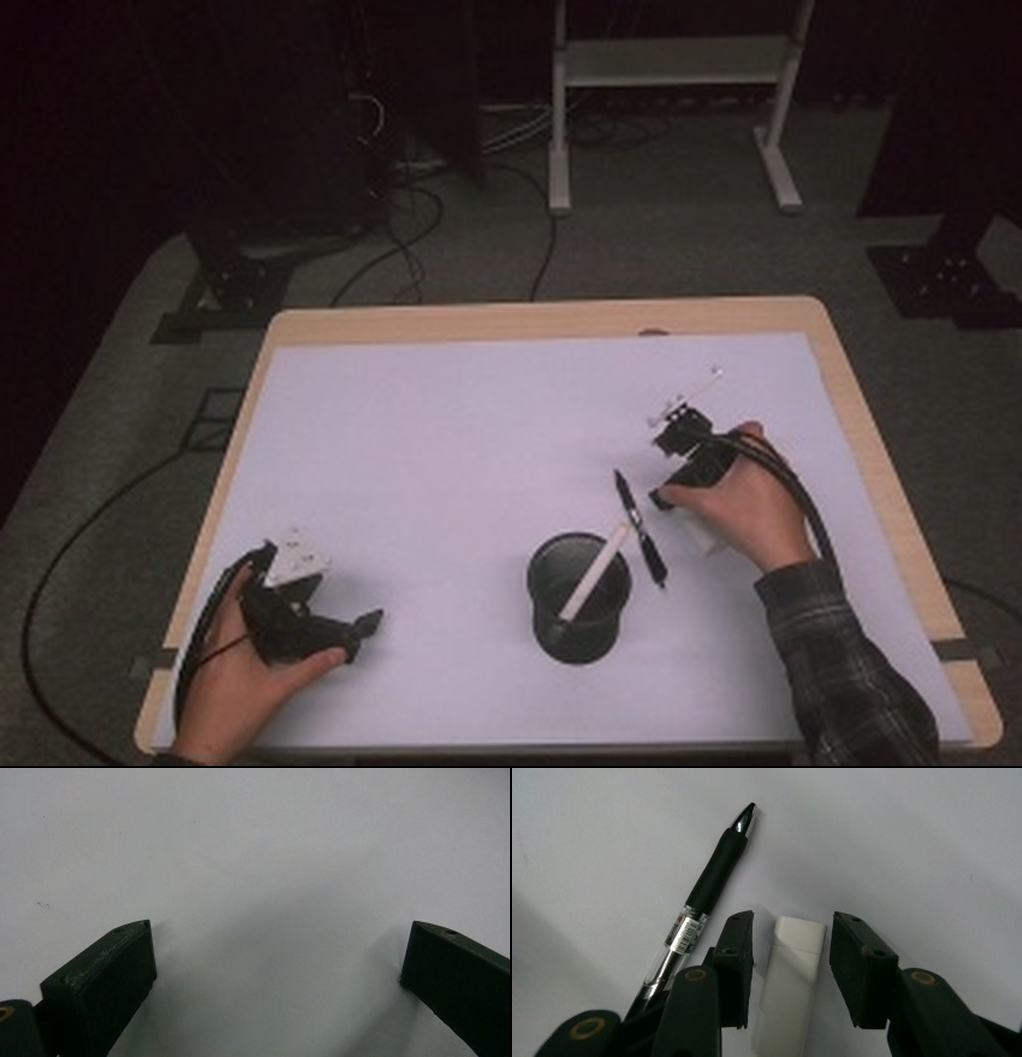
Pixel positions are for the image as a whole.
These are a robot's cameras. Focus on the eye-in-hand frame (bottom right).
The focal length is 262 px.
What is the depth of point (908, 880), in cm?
11.9
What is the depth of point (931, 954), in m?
0.116
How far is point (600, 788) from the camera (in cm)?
12.7
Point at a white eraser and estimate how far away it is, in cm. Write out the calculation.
Location: (788, 979)
Edge pixels: (764, 985), (812, 994)
Apparent span = √((812 − 764)² + (994 − 985)²) = 49 px
Actual span ≈ 1.8 cm
Distance = focal length × actual span ÷ apparent span = 262 × 1.8 ÷ 49 = 9.6 cm
